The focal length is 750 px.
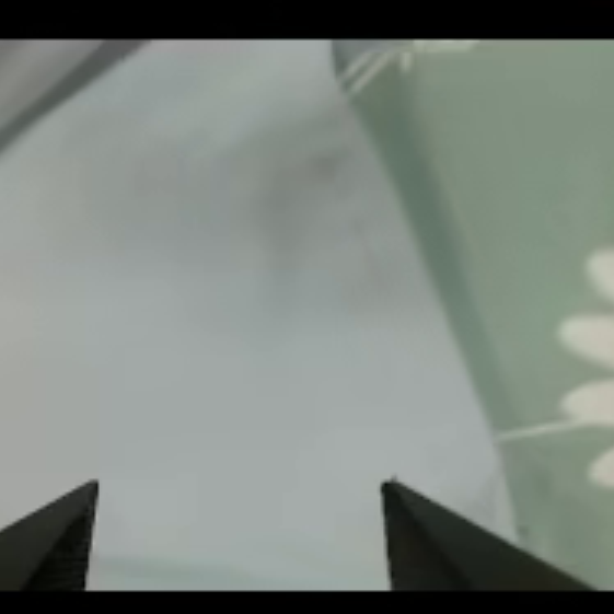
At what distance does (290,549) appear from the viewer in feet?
0.910

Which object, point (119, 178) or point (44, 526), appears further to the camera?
point (119, 178)

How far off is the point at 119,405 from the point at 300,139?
0.413ft

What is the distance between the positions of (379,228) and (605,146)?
0.219ft

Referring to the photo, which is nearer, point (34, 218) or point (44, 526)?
point (44, 526)

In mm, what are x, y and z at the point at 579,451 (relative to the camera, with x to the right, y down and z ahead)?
(81, 43, 232)

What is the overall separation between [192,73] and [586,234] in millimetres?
136

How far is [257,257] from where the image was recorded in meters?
0.262

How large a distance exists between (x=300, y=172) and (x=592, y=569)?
0.508ft

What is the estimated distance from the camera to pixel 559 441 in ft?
0.766

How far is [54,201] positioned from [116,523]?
135mm

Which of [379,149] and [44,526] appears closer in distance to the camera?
[44,526]

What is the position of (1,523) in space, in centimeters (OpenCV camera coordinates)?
(-14.1, 10.0, 33.2)

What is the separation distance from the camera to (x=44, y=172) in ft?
0.941

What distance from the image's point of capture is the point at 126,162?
27.4cm

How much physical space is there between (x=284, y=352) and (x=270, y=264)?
0.102 feet

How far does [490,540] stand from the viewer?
0.157 metres

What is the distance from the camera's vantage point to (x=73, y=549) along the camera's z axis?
16.4cm

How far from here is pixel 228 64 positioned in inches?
9.97

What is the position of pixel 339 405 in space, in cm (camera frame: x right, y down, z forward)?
(1.1, 3.4, 25.8)

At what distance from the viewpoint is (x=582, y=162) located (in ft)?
0.715
